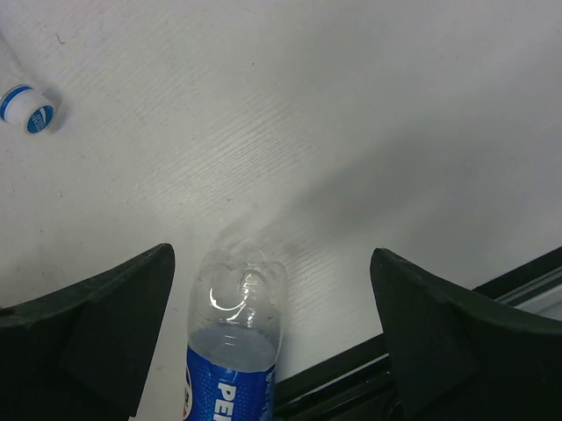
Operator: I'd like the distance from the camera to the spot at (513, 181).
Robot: ~8.8 inches.
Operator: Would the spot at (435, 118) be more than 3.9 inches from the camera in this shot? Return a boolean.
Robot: True
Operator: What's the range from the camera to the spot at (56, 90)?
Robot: ~10.1 inches.
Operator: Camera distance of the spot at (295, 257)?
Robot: ~10.0 inches.
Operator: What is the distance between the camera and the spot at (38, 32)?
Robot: ~9.9 inches.
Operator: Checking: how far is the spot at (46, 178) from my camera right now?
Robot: ~10.7 inches.
